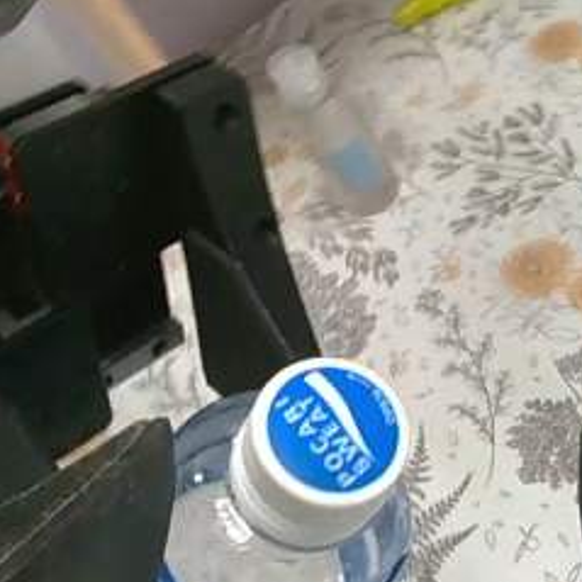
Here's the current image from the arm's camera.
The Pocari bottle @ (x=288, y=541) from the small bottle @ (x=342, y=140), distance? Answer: Estimated: 0.406 m.
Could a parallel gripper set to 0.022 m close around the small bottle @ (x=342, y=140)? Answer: No.
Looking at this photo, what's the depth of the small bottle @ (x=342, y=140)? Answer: Approximately 0.563 m.
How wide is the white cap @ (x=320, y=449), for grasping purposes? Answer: Approximately 0.029 m.
